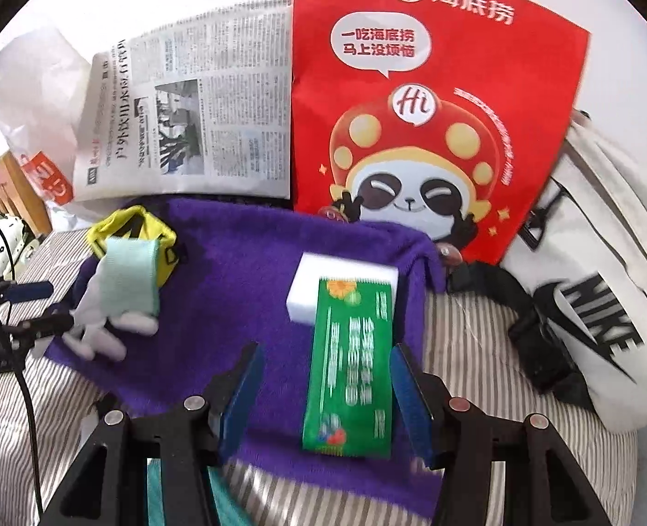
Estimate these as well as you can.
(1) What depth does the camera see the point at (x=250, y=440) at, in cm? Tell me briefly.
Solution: The camera is separated from the point at (x=250, y=440) by 15.8 cm.
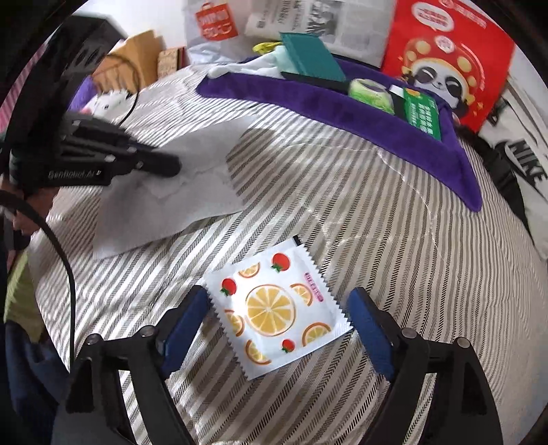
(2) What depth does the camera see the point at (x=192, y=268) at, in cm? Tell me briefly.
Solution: The camera is separated from the point at (x=192, y=268) by 12.4 cm.
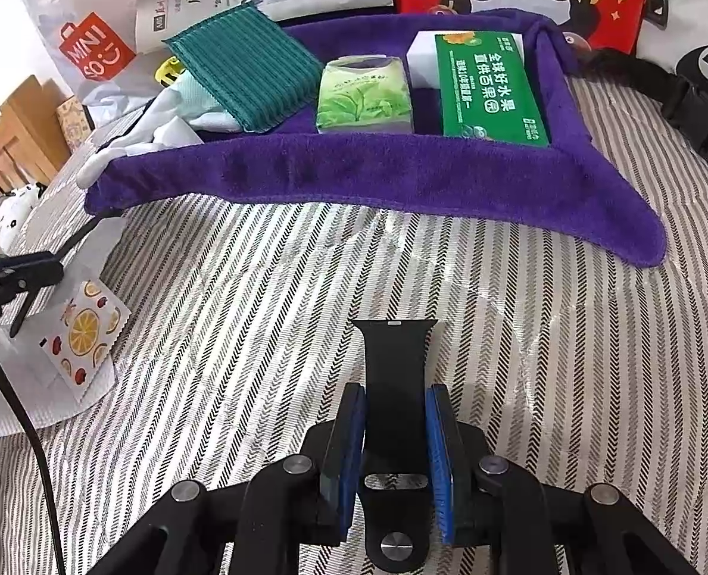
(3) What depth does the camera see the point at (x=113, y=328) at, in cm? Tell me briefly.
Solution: The camera is separated from the point at (x=113, y=328) by 18.0 cm.
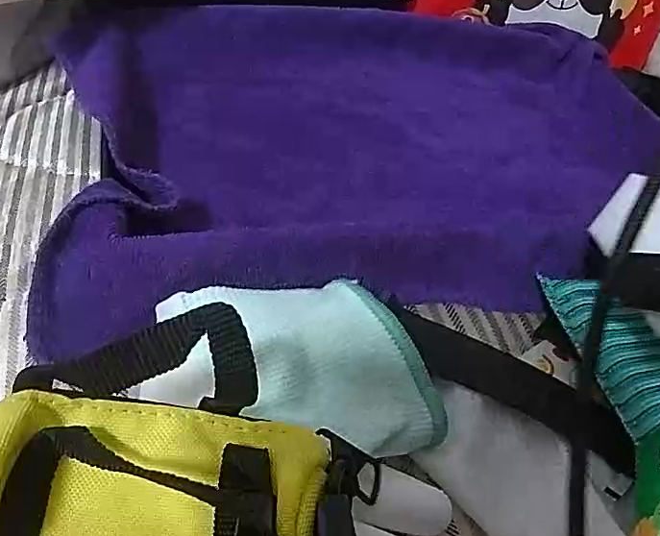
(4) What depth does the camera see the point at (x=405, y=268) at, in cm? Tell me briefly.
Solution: The camera is separated from the point at (x=405, y=268) by 21.1 cm.
